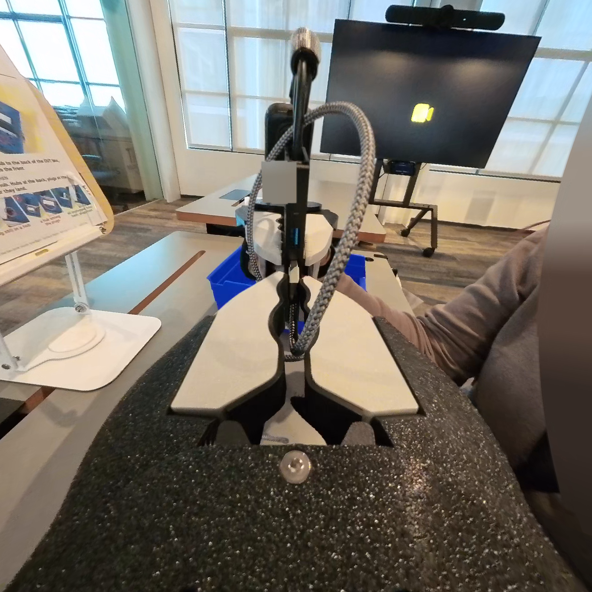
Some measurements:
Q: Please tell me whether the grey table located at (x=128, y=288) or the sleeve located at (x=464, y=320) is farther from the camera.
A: The grey table
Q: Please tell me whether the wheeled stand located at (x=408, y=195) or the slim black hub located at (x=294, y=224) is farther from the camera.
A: The wheeled stand
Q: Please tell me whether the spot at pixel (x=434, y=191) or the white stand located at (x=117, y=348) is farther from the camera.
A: The spot at pixel (x=434, y=191)
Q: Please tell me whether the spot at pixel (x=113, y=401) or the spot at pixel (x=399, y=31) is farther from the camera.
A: The spot at pixel (x=399, y=31)
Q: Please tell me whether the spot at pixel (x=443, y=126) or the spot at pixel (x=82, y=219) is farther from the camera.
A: The spot at pixel (x=443, y=126)
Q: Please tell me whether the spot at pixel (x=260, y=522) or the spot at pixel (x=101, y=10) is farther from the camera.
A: The spot at pixel (x=101, y=10)
